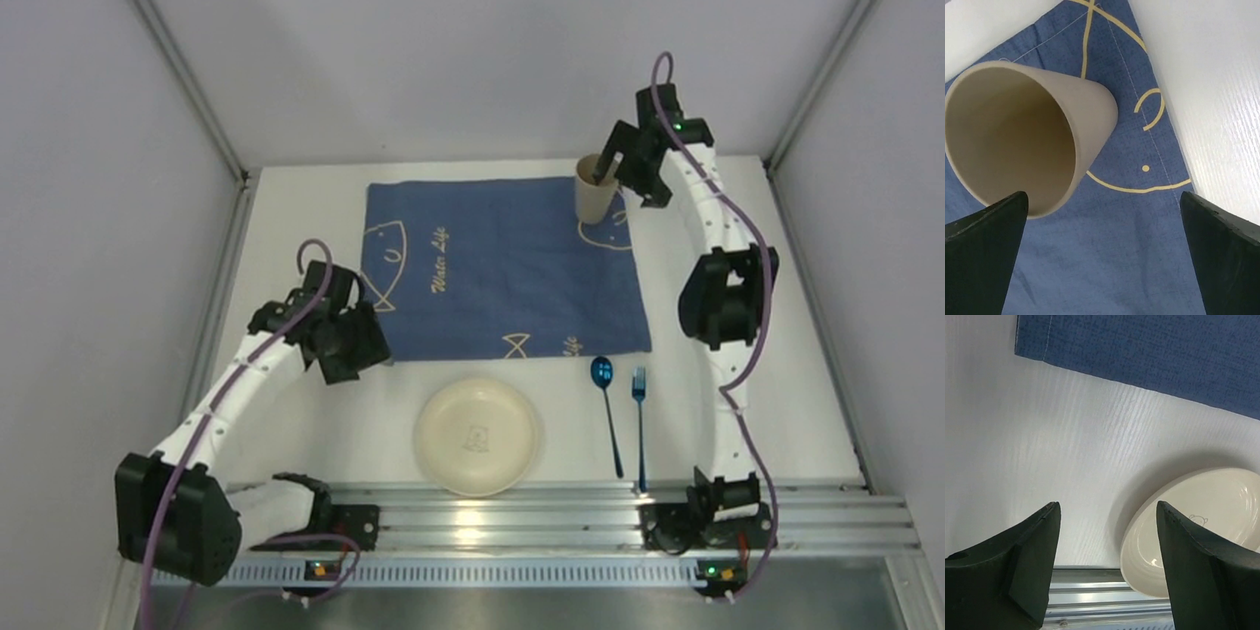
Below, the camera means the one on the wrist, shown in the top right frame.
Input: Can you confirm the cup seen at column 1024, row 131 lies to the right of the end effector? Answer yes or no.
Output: no
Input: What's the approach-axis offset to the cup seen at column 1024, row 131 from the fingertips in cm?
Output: roughly 6.2 cm
